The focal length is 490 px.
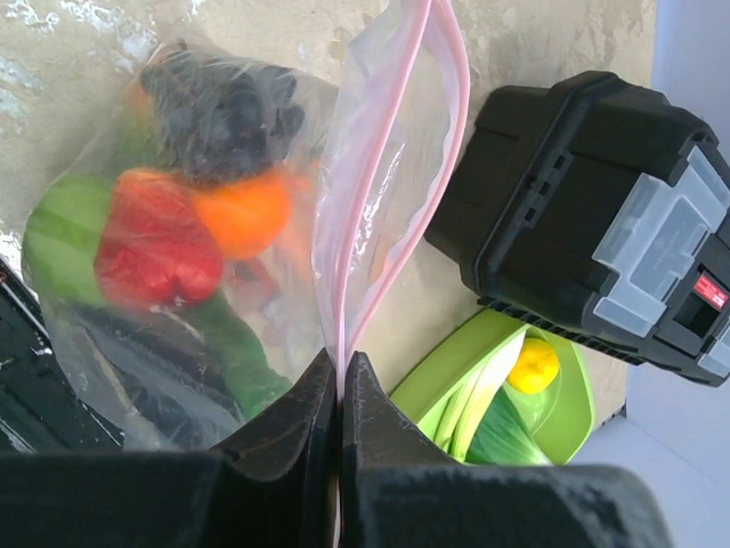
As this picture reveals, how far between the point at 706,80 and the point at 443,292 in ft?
1.308

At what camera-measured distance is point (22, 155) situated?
328 millimetres

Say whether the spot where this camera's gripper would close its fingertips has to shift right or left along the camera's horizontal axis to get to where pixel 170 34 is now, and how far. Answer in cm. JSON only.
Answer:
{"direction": "left", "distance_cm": 12.9}

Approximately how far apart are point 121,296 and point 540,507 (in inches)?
10.14

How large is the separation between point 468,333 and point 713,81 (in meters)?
0.411

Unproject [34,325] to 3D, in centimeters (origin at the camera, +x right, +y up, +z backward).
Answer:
(-25.0, -3.9, -37.2)

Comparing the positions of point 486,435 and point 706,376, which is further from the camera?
point 486,435

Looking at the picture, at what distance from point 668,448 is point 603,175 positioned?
830 mm

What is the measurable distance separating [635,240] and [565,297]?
0.212 feet

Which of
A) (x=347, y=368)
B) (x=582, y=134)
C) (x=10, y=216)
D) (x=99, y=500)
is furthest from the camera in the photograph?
(x=582, y=134)

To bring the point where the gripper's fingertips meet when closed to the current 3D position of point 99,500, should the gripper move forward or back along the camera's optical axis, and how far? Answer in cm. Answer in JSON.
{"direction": "back", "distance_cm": 11.8}

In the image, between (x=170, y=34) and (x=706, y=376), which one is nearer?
(x=170, y=34)

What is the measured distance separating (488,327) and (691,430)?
22.78 inches

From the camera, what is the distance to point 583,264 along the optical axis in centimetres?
36.6

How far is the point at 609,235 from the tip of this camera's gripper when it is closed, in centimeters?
28.5

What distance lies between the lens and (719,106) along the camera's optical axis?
1.875 feet

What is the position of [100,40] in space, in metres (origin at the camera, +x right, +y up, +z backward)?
(-0.174, 0.153, -0.323)

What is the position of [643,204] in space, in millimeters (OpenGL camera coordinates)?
(201, 50, -350)

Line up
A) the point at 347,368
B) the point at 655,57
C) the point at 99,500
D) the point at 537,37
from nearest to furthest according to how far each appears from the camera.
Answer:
the point at 99,500 → the point at 347,368 → the point at 537,37 → the point at 655,57

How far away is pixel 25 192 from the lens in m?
0.338

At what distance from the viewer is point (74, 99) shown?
0.329 metres

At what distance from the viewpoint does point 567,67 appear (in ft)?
1.756

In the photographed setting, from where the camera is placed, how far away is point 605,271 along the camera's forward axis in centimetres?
35.6

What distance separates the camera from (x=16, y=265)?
13.86 inches

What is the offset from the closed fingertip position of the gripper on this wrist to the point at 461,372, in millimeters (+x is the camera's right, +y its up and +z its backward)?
(113, -85, -399)

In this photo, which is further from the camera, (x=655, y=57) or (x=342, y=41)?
(x=655, y=57)

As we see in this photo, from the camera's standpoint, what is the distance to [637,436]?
39.45 inches
